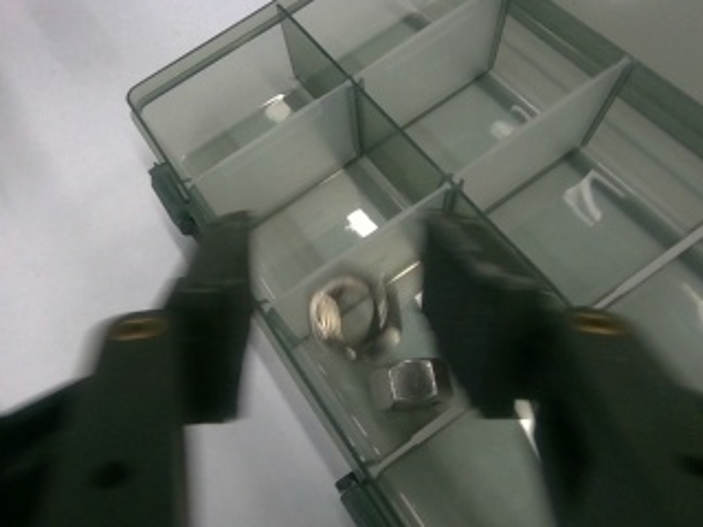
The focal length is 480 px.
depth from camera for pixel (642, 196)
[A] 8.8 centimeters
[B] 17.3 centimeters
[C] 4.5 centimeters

B

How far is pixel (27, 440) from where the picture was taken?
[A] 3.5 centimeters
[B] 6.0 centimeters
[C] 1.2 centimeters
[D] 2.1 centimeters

B

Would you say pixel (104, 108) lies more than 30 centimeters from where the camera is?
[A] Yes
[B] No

B

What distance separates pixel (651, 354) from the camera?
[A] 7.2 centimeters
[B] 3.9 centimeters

A

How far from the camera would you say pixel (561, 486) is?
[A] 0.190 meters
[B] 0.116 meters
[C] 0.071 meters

C

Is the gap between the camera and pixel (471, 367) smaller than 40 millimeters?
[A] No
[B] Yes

A

